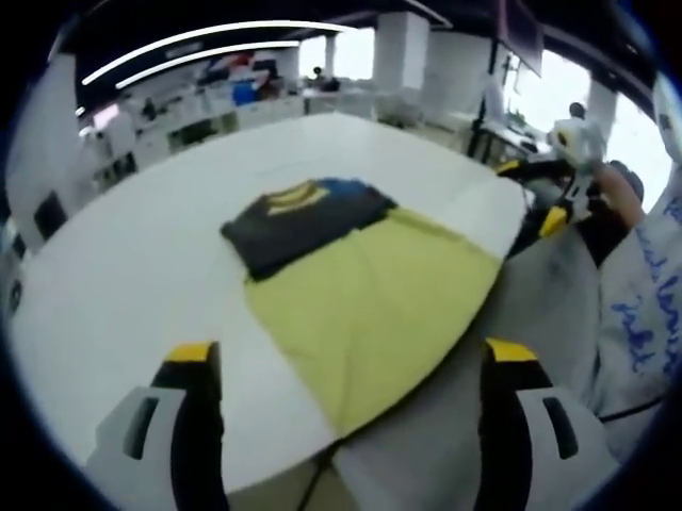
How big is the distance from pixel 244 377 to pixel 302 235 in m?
0.239

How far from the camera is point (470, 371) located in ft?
0.723

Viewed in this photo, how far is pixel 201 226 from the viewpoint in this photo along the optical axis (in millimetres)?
393

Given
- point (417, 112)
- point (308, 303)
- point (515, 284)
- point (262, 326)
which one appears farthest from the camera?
point (417, 112)

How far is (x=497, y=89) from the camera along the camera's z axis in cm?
73.1

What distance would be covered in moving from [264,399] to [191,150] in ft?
3.427

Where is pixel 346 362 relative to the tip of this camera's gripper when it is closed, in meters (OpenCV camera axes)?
(0.000, 0.075, 0.105)

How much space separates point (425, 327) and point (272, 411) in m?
0.208

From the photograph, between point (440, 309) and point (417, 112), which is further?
point (417, 112)

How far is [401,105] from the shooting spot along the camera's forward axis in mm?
2958

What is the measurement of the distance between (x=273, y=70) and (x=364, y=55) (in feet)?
7.018

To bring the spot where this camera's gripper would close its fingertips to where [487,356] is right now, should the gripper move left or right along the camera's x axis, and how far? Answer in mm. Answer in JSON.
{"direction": "right", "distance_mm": 73}

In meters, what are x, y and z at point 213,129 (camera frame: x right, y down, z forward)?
(-1.891, -1.680, 2.426)

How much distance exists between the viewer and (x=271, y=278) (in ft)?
1.017

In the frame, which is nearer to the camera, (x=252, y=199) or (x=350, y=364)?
(x=350, y=364)

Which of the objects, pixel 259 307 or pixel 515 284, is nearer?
pixel 259 307

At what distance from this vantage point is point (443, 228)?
1.320 feet

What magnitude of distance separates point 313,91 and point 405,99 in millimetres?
1550

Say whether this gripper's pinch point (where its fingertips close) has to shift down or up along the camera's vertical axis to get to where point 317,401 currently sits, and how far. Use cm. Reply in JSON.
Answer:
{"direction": "down", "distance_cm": 10.7}

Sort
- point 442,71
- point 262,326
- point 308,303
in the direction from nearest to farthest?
1. point 262,326
2. point 308,303
3. point 442,71

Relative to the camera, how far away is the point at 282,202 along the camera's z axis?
0.449 metres

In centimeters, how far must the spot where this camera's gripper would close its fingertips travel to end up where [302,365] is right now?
13.6

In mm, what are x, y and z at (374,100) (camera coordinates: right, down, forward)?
(312, -1818, 2327)

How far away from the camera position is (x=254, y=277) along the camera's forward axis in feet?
1.010

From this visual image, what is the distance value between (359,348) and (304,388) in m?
0.078

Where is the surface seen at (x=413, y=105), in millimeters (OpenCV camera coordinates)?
(1027, -2270, 2960)

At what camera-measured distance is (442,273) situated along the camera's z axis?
1.087 feet
